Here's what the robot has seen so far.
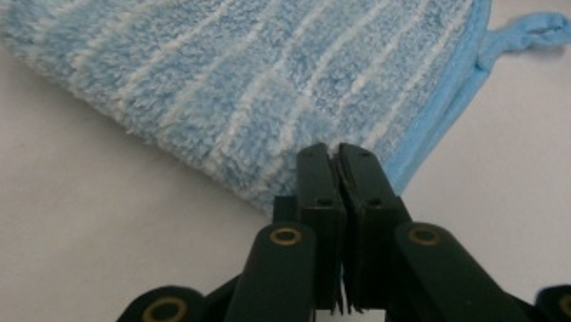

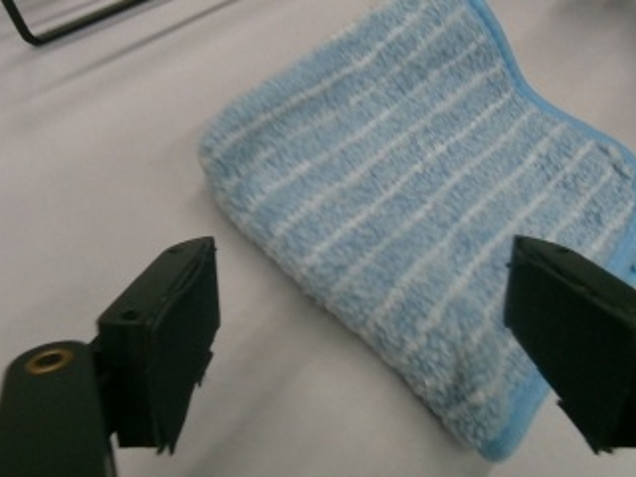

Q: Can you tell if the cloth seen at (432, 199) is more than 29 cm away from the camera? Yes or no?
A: No.
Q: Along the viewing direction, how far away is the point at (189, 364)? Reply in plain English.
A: I'd estimate 7.9 cm.
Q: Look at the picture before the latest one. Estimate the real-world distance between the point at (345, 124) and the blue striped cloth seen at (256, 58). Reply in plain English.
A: Estimated: 3.9 cm.
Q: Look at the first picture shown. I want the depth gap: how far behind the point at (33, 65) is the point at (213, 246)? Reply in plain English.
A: The point at (213, 246) sits 2.0 cm further back.
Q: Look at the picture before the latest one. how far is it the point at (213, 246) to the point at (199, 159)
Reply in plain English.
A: About 2.7 cm, straight-line.
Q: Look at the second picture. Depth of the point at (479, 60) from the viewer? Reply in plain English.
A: Roughly 20.0 cm from the viewpoint.
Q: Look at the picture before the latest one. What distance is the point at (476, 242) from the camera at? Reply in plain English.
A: Approximately 13.1 cm.
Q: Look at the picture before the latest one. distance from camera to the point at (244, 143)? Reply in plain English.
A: About 9.9 cm from the camera.
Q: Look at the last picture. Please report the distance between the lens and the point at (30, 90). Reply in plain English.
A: About 18.3 cm.
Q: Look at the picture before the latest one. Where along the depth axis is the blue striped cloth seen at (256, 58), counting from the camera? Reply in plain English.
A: Maybe 12.7 cm.
